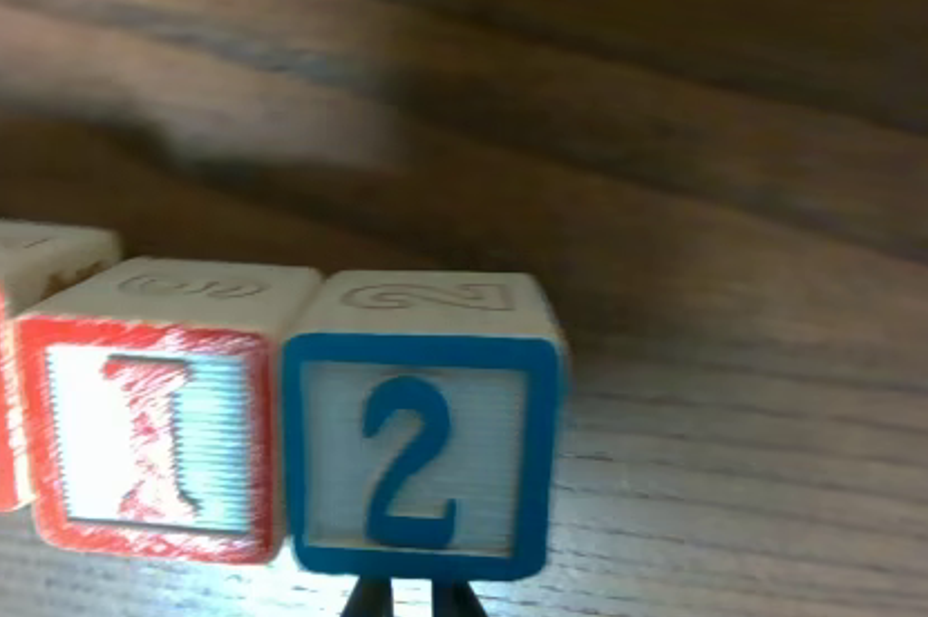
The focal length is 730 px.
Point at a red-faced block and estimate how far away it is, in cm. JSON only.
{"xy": [146, 345], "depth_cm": 7.7}
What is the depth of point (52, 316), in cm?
7.8
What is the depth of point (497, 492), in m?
0.080
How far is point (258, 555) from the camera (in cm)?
8.5
